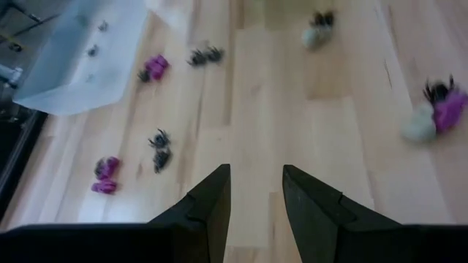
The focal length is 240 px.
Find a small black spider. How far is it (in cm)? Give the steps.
Pixel: (163, 155)
Edges: (154, 171), (165, 149)
Size in pixels = √((165 − 154)² + (171 − 149)²) = 25 px
Physical size ≈ 3.0 cm
Distance = focal length × physical size / size in pixels = 240 × 3.0 / 25 = 28.8 cm
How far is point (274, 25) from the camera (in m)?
0.314
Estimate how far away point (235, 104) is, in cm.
28.6
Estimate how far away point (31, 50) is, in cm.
311.4
